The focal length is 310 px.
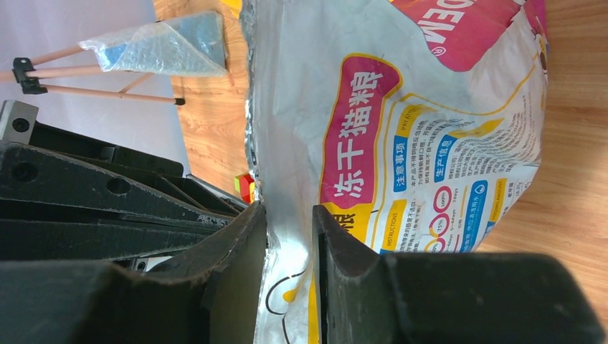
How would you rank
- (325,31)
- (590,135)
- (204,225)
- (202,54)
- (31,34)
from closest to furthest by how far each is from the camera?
1. (325,31)
2. (204,225)
3. (590,135)
4. (202,54)
5. (31,34)

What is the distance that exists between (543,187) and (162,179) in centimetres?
32.5

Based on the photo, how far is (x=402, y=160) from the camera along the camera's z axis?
0.576 feet

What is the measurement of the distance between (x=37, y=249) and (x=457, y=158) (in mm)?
220

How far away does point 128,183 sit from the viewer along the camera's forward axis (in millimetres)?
141

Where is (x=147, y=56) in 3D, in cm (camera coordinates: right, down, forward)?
(-26.4, -19.7, 52.6)

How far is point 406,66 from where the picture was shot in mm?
133

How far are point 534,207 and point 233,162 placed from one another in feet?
1.880

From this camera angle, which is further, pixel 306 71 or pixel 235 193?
pixel 235 193

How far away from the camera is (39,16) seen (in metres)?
0.665

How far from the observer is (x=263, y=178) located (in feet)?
0.439

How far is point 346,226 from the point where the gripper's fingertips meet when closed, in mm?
47

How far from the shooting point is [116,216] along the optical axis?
0.141 metres

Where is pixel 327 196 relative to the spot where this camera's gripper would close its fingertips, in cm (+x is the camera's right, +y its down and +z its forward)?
(2.0, -0.4, 1.2)

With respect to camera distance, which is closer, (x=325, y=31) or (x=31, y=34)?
(x=325, y=31)

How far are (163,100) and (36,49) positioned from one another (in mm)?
273

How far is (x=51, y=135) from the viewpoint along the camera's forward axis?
148 millimetres

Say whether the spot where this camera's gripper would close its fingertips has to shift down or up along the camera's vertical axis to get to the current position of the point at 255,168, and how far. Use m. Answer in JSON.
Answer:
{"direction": "up", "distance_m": 0.019}

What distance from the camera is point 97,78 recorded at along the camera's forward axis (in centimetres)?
66.5

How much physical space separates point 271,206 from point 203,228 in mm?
38

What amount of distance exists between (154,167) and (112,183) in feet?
0.156

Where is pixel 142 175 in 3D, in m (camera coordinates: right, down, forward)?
(-0.089, 0.003, 0.172)

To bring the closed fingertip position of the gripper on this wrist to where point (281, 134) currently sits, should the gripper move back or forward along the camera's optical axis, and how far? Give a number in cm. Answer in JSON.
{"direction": "back", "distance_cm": 1.9}

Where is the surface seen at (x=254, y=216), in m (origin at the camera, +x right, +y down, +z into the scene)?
(-0.018, 0.018, 0.121)

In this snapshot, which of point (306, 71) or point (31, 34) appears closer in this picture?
point (306, 71)

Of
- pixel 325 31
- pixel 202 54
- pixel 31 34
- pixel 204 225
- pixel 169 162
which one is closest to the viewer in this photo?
pixel 325 31

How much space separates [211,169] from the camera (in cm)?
82.8
